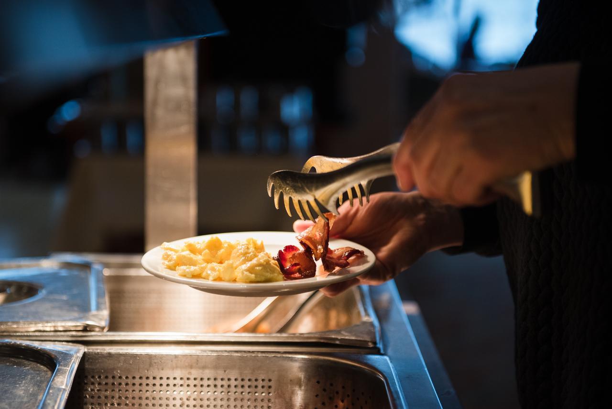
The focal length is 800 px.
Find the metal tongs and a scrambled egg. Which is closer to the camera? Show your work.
Metal tongs: pixel (361, 179), depth: about 72.0 cm
Scrambled egg: pixel (223, 260), depth: about 86.9 cm
Depths: 72.0 < 86.9
Closer to the camera: metal tongs
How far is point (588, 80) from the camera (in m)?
0.617
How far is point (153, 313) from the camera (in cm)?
111.5
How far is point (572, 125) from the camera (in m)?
0.618
